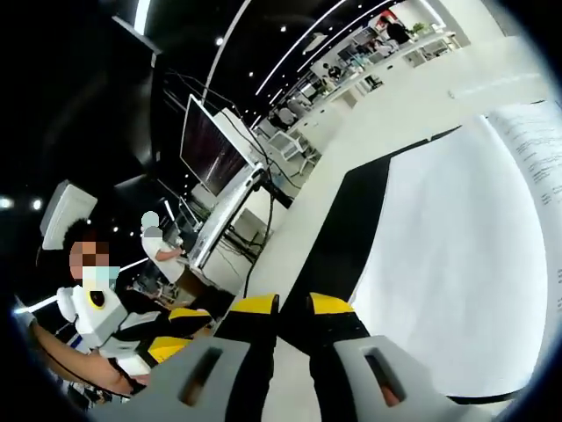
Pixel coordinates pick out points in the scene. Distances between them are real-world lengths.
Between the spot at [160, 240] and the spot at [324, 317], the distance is 229 cm.
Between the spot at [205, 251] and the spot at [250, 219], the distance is 172 cm.
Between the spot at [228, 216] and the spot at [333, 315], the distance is 31 cm.
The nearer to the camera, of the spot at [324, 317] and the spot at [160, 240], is the spot at [324, 317].
